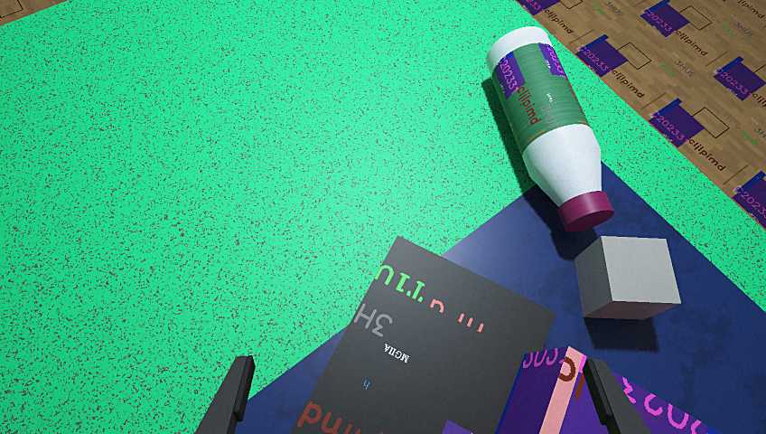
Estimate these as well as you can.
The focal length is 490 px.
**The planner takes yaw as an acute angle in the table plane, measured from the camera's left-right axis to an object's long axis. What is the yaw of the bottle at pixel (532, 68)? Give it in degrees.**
78

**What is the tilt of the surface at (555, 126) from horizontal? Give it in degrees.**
22

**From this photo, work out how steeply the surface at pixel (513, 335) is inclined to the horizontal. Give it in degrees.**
0

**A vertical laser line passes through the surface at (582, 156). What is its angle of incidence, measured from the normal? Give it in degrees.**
20

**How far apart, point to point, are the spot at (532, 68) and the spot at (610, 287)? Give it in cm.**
15

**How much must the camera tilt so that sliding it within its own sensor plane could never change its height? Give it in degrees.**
25

